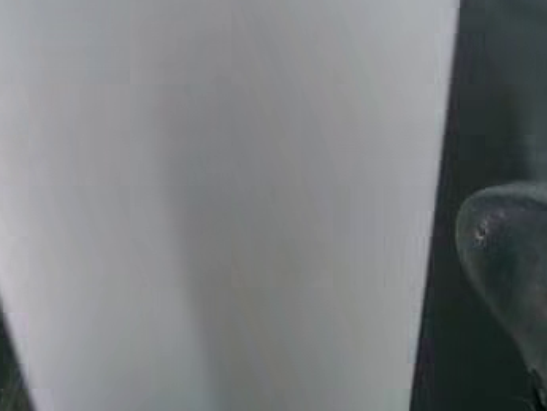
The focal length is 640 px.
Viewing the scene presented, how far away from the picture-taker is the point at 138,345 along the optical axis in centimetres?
6.0

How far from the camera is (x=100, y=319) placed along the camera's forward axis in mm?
60

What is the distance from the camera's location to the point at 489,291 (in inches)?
3.66

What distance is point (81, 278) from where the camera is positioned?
0.059 meters

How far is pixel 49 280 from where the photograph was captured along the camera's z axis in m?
0.060

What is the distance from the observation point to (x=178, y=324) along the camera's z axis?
0.059 metres
